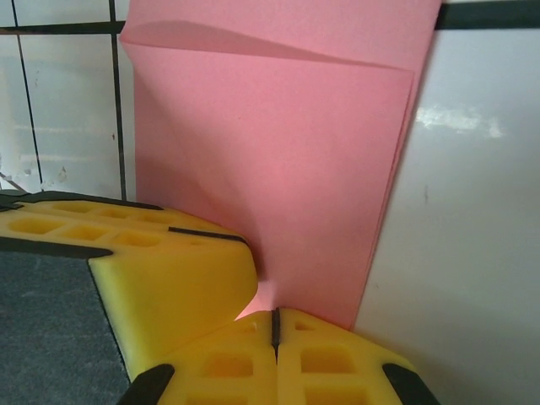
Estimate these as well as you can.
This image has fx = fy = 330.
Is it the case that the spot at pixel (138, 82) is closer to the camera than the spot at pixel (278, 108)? Nope
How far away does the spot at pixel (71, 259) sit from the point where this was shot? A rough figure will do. 6cm, roughly.
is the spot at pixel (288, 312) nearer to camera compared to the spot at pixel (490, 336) Nope
